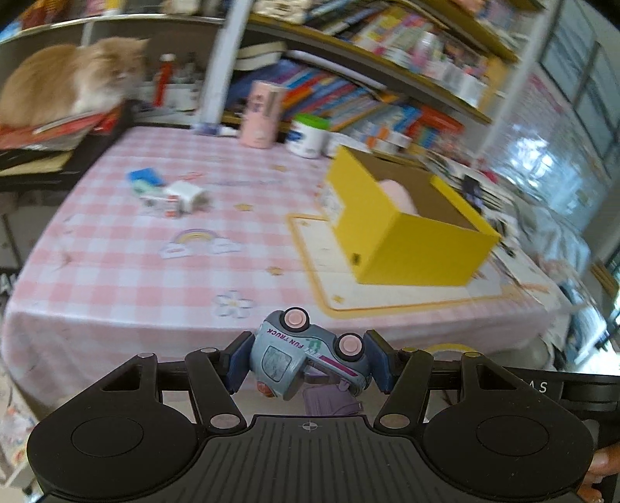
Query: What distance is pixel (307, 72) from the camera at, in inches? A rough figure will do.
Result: The depth is 27 inches.
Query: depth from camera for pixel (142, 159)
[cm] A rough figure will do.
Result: I'd estimate 46 centimeters.
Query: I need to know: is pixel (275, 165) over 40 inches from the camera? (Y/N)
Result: N.
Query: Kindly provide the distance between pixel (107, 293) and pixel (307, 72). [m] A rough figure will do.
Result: Just about 0.76 meters.
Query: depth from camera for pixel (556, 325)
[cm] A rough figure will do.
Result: The depth is 103 centimeters.
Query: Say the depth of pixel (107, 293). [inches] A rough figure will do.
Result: 10 inches from the camera.
